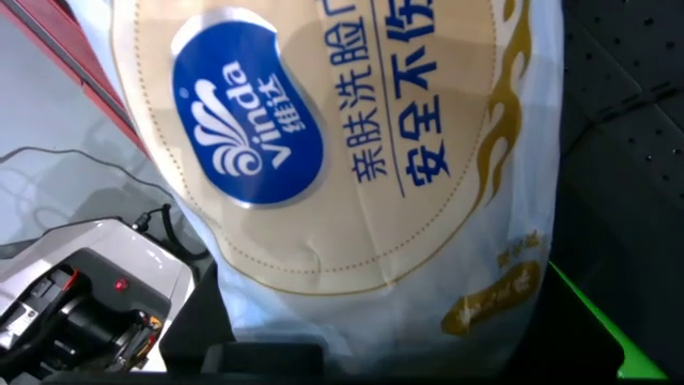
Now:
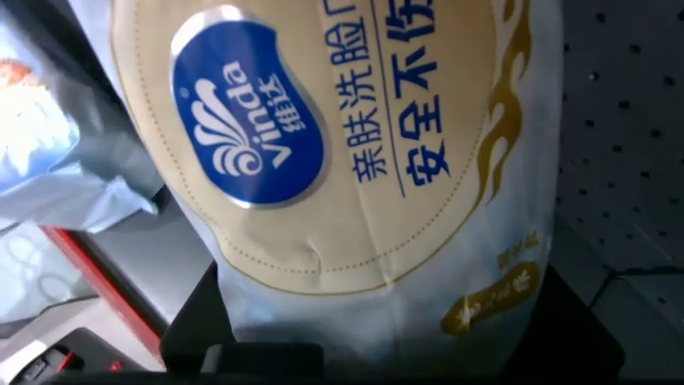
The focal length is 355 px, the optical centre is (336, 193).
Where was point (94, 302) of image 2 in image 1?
[97, 224]
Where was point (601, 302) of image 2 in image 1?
[581, 144]
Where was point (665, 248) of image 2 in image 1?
[639, 78]
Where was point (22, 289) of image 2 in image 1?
[19, 221]
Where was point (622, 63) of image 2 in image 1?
out of view
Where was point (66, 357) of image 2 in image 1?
[72, 276]
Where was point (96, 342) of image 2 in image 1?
[101, 262]
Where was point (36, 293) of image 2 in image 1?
[33, 224]
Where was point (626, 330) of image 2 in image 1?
[601, 167]
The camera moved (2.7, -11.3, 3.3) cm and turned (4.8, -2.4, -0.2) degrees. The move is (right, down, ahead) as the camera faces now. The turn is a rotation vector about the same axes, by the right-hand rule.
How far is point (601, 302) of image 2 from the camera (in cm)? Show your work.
Same point in image 1: (581, 144)
Lens distortion: small
With the camera's turn undone = (581, 144) rotated by (-4.8, 2.4, 0.2) degrees = (602, 174)
Shift in y = 174 - 302 = -128 px
Pixels from centre = 174 - 193 = -19 px
Depth = (focal length · move down - pixels from centre · move ahead) / shift = (355 · (-11.3) - (-19) · 3.3) / (-128) = (-4011.5 - (-62.7)) / (-128) = -3948.8 / (-128) = 30.9 cm
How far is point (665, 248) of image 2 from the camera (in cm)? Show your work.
Same point in image 1: (639, 78)
Lens distortion: small
With the camera's turn undone = (639, 78) rotated by (-4.8, 2.4, 0.2) degrees = (658, 108)
Shift in y = 108 - 248 = -140 px
Pixels from centre = 108 - 193 = -85 px
Depth = (focal length · move down - pixels from centre · move ahead) / shift = (355 · (-11.3) - (-85) · 3.3) / (-140) = (-4011.5 - (-280.5)) / (-140) = -3731 / (-140) = 26.6 cm
